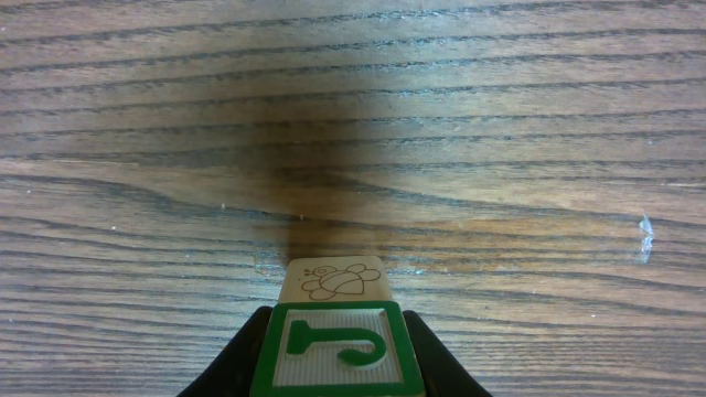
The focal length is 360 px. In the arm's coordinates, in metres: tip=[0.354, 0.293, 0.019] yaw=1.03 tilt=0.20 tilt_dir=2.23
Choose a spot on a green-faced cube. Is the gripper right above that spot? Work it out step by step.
Green-faced cube: pixel (337, 352)
Going straight down, the gripper lands at: (344, 285)
Offset right in the picture ~ -0.004 m
Offset up in the picture ~ 0.012 m (measured parallel to the ground, though from here the point appears below the landing spot)
Picture right, in the arm's axes = (cos(yaw), sin(yaw)) = (cos(1.03), sin(1.03)) = (0.515, 0.857)
Picture up, in the arm's axes = (-sin(yaw), cos(yaw)) = (-0.857, 0.515)
Move = offset right * picture right + offset up * picture up = -0.004 * (0.515, 0.857) + 0.012 * (-0.857, 0.515) = (-0.012, 0.003) m
New position = tip + move = (0.354, 0.293) + (-0.012, 0.003) = (0.342, 0.296) m
Length of the move = sqrt((-0.012)**2 + 0.003**2) = 0.012 m
Lined up (within 0.02 m)? 0.012 < 0.02, so yes
